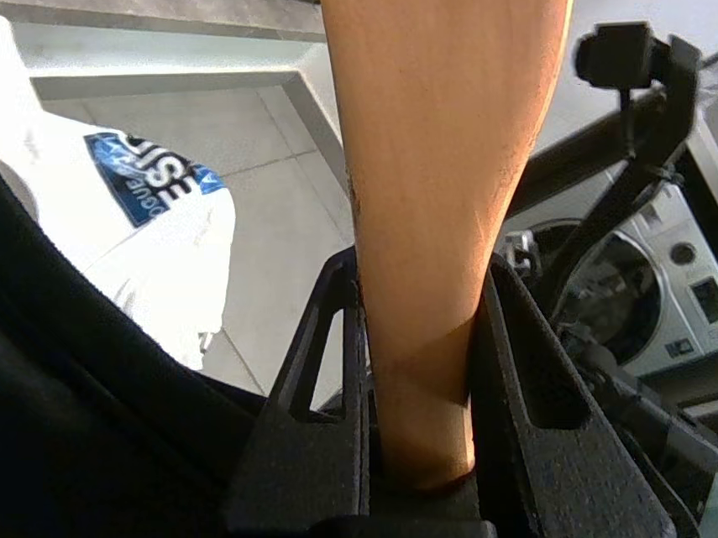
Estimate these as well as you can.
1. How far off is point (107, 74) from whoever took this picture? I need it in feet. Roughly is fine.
4
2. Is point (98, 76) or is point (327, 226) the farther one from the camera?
point (327, 226)
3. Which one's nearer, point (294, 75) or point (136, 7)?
point (136, 7)
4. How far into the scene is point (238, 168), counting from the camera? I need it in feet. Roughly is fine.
5
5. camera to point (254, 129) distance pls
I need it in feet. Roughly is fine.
5
